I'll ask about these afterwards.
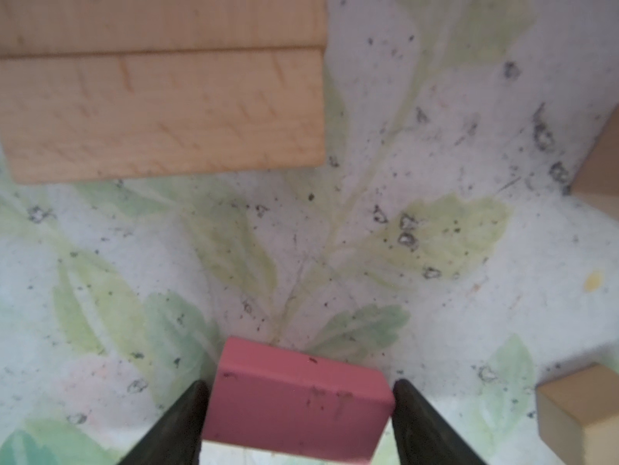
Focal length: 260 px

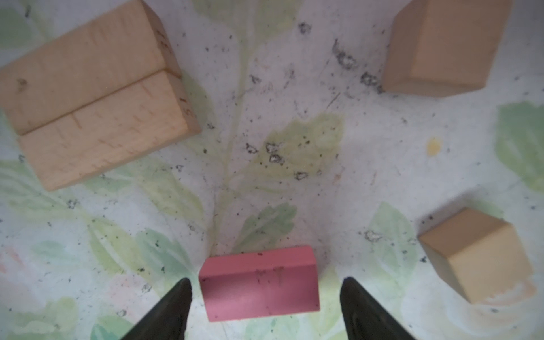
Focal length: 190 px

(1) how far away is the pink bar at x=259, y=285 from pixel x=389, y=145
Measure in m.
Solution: 0.092 m.
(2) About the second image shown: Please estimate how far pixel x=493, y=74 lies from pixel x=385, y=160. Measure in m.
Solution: 0.057 m.
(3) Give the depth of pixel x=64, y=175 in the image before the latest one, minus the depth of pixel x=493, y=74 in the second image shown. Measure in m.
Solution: -0.026 m.
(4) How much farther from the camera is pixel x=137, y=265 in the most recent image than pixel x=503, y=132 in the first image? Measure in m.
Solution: 0.026 m.
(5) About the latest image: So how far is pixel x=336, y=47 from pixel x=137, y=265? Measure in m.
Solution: 0.152 m.
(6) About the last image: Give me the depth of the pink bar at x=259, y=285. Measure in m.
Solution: 0.095 m.
